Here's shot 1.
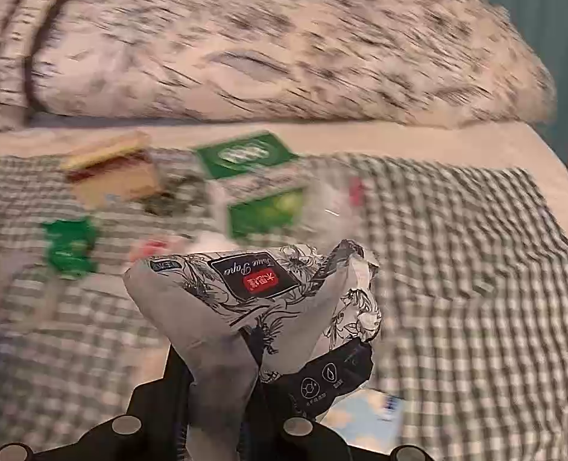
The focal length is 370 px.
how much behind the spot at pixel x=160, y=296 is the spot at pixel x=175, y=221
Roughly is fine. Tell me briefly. The gap is 307 millimetres.
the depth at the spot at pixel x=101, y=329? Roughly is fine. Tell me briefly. About 292 millimetres.
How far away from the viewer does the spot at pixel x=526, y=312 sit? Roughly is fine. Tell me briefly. Around 317 millimetres.
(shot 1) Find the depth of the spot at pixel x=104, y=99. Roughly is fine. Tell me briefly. Around 485 millimetres.
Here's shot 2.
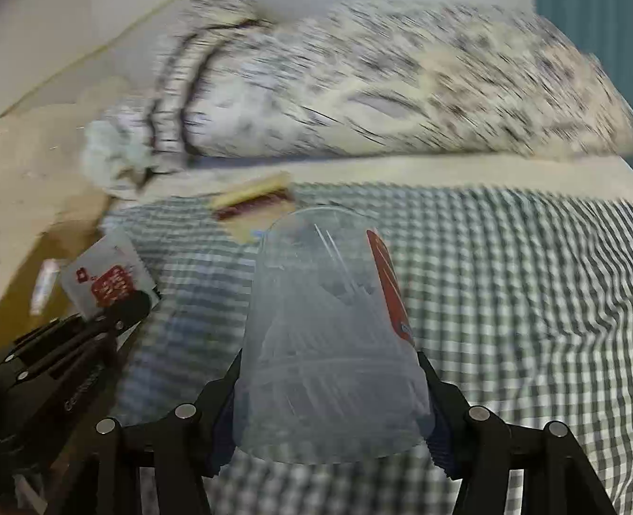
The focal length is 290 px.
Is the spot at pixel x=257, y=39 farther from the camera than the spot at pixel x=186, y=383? Yes.
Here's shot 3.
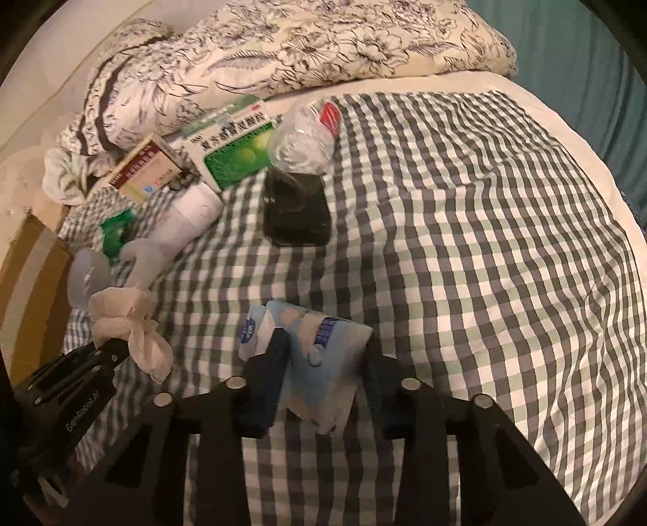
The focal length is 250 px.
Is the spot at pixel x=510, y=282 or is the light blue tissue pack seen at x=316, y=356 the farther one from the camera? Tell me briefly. The spot at pixel x=510, y=282, I'd say.
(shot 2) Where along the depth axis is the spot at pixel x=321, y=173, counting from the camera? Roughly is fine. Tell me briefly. Looks like 466 millimetres.
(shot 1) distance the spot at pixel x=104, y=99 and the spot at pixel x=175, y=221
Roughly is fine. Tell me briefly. About 249 millimetres, straight-line.
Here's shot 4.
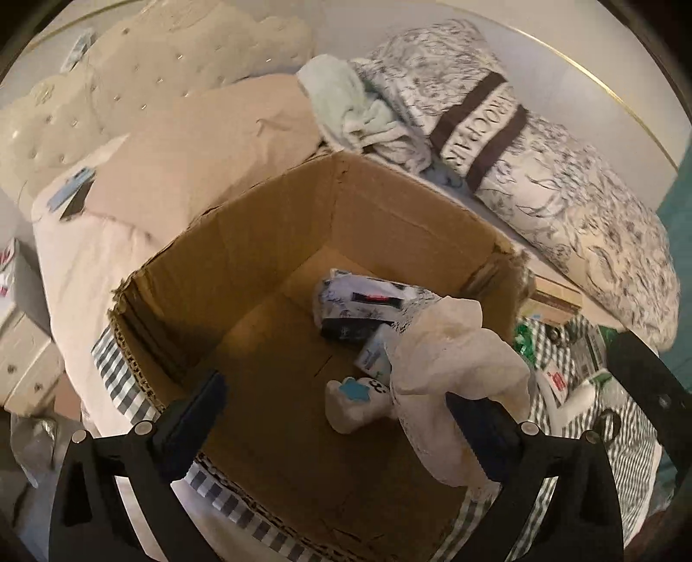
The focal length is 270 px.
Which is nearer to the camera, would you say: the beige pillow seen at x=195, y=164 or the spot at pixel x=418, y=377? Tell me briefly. That's the spot at pixel x=418, y=377.
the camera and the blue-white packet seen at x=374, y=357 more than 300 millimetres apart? No.
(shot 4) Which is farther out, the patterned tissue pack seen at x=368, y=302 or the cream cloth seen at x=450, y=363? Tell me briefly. The patterned tissue pack, I'd say.
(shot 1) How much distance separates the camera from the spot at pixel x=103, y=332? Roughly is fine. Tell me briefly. Around 290 millimetres.
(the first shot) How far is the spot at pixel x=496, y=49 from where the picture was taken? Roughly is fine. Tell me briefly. About 559 millimetres from the camera.
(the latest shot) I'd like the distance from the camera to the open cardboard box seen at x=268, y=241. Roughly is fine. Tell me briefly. I'd estimate 250 millimetres.
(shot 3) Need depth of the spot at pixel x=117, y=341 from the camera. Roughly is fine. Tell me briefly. About 125 millimetres from the camera.
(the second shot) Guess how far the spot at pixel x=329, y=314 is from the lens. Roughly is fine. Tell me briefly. Approximately 85 millimetres.
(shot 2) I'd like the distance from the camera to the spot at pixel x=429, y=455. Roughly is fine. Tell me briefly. It's 174 millimetres away.
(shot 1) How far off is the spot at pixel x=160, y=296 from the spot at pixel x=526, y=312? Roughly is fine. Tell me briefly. The distance is about 365 millimetres.
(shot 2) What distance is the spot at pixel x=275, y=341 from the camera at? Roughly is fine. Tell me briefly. I'd say 86 millimetres.
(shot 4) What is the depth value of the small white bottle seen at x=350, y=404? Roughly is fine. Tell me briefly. Roughly 206 millimetres from the viewpoint.
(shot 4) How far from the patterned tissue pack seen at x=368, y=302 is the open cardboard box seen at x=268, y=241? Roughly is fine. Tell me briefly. Approximately 114 millimetres.
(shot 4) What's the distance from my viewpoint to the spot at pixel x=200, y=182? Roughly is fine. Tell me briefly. Estimated at 289 millimetres.
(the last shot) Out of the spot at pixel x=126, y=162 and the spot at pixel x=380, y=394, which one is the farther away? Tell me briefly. I think the spot at pixel x=126, y=162.
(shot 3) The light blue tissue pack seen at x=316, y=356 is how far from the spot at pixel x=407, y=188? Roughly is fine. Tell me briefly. I get 161 millimetres.
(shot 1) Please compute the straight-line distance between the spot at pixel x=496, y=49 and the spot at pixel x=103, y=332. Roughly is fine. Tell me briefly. About 765 millimetres.
